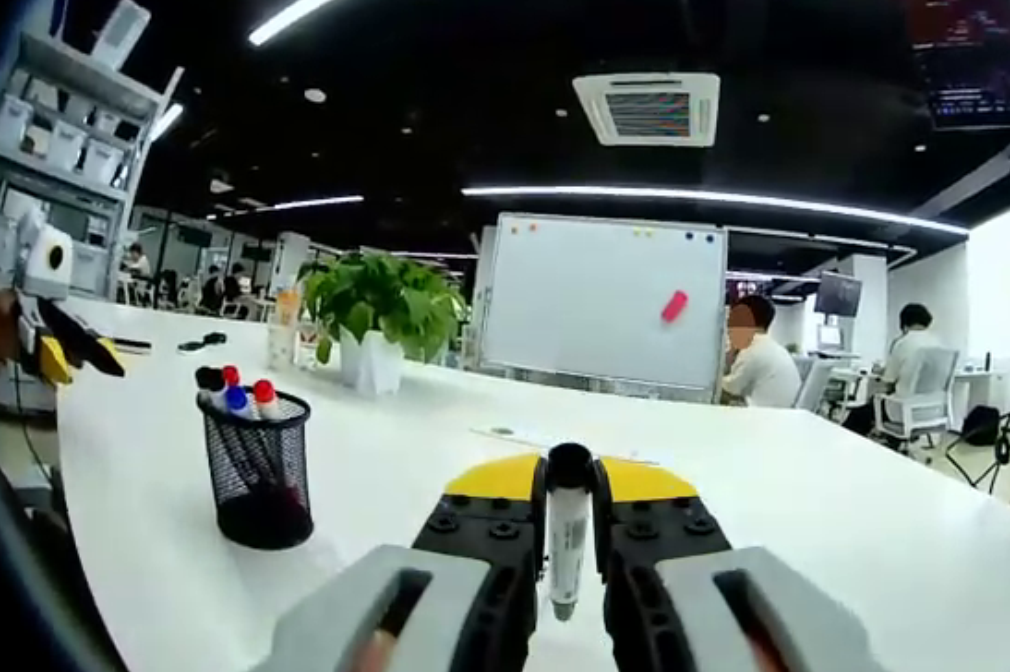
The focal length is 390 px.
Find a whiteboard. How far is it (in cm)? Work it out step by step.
Pixel: (586, 285)
Opposite edges: (491, 283), (724, 309)
Size in pixels = sqrt((724 - 491)**2 + (309 - 283)**2) = 234 px
Actual size ~ 89.5 cm
Depth = focal length * actual size / size in pixels = 390 * 89.5 / 234 = 149.2 cm
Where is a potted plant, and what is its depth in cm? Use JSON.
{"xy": [375, 303], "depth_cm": 68.2}
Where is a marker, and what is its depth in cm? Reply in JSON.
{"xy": [569, 460], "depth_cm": 11.0}
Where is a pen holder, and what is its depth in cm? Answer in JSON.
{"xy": [253, 455], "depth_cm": 16.6}
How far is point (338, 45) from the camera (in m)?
2.167
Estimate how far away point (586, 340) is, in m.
1.428
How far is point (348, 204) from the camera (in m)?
4.791
